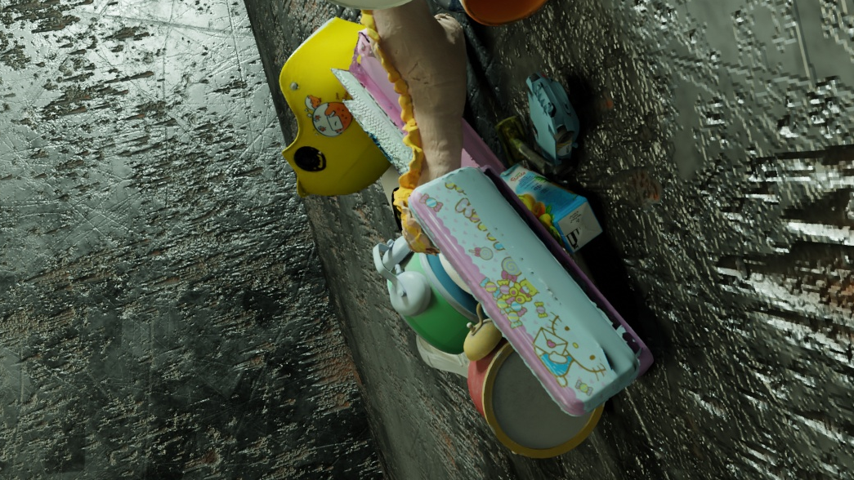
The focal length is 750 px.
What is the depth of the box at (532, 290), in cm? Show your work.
Endpoints: (440, 176), (614, 395)
Physical size ≈ 22.2 cm
Apparent size = √((614 - 440)² + (395 - 176)²) = 280 px
Distance from the camera = focal length × physical size / apparent size = 750 × 22.2 / 280 = 59.5 cm
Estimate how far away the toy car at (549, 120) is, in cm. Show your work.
Endpoints: (543, 75), (566, 167)
Physical size ≈ 7.6 cm
Apparent size = √((566 - 543)² + (167 - 75)²) = 95 px
Distance from the camera = focal length × physical size / apparent size = 750 × 7.6 / 95 = 60.0 cm
